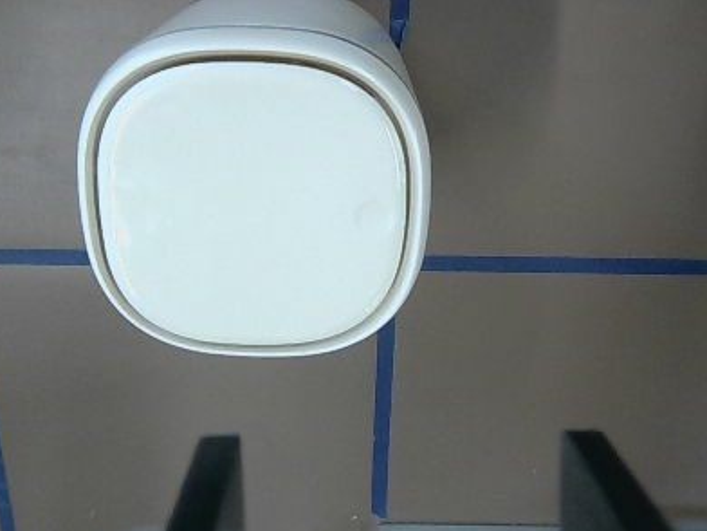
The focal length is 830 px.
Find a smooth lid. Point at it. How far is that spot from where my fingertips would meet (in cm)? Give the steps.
Where the fingertips would meet: at (400, 480), depth ≈ 16.0 cm
Smooth lid: at (251, 176), depth ≈ 30.0 cm
Forward = object depth - fingertip depth = 30.0 - 16.0 = 14.0 cm
Right of the fingertips ≈ -4.4 cm
Down from the fingertips ≈ -5.7 cm
Straight-line distance = √(forward² + right² + down²) = √(14.0² + (-4.4)² + (-5.7)²) = 15.7 cm
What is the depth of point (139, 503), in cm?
53.3
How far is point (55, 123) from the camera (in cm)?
43.9
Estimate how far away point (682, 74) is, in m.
0.42
